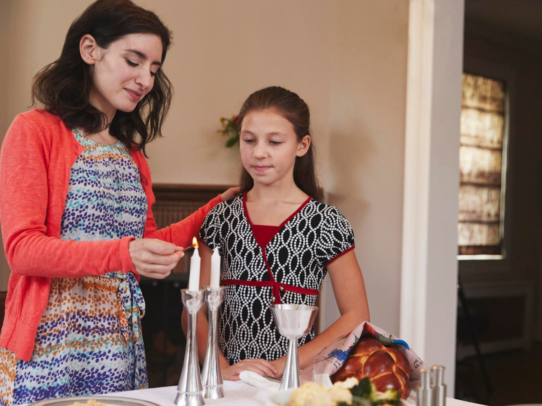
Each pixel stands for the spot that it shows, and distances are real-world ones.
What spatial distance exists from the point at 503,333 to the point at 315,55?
4056 millimetres

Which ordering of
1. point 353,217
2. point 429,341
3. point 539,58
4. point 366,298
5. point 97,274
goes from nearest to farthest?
point 97,274, point 366,298, point 429,341, point 353,217, point 539,58

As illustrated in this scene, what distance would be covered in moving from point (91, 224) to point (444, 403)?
2.71 ft

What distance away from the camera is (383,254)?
259cm

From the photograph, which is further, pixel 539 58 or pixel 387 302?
pixel 539 58

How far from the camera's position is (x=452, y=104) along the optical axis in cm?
243

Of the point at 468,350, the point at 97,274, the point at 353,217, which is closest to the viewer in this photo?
the point at 97,274

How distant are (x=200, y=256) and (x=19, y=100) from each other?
1571 mm

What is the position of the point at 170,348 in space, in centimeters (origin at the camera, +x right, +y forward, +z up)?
(-48, 286, -70)

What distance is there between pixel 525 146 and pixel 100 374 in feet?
19.8

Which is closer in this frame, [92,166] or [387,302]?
[92,166]

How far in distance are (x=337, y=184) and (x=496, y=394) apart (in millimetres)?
2296

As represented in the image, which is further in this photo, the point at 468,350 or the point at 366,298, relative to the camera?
the point at 468,350

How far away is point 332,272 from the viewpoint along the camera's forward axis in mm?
1560

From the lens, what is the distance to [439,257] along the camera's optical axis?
239 centimetres

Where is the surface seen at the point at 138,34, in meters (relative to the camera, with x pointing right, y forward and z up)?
(-0.29, 1.33, 0.37)

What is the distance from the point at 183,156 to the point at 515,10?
3.49 meters

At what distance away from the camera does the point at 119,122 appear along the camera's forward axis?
148 centimetres

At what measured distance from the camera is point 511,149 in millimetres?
6173

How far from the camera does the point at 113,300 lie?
4.32 feet

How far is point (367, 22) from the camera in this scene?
9.08 ft

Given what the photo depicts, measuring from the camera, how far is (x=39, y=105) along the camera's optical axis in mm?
2559

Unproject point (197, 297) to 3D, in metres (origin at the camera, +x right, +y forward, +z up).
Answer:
(-0.12, 1.00, -0.16)
